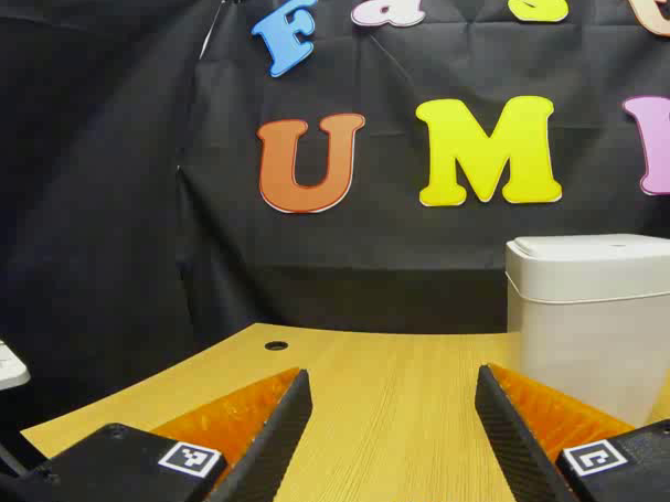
Which of the point at <105, 194> or the desk at <383, 373> is the shorter distance from the camera?

The desk at <383, 373>

What depth would a depth sensor at the camera report for the point at <169, 428>?

Approx. 97 millimeters

The point at <195, 243> is how far from the camera?

Approx. 902 millimeters

